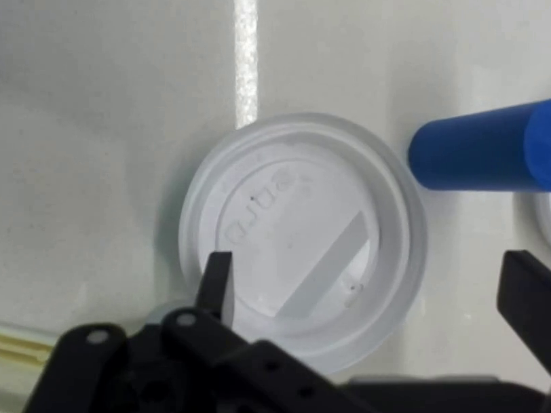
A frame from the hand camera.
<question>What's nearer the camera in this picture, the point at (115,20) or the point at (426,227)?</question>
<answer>The closer one is the point at (115,20).</answer>
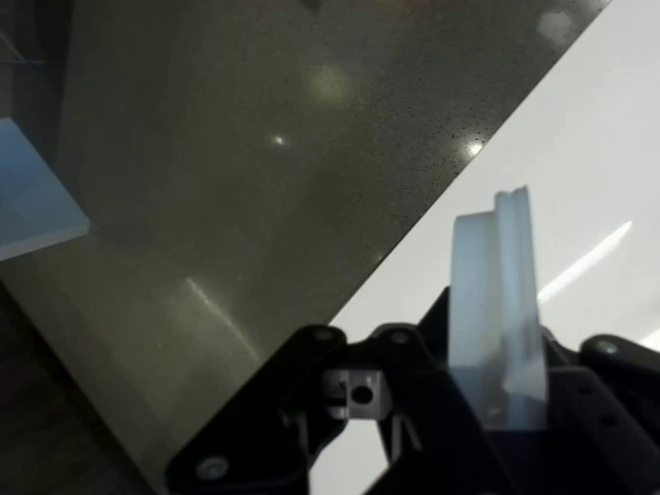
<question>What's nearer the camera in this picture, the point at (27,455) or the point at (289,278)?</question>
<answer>The closer one is the point at (289,278).</answer>
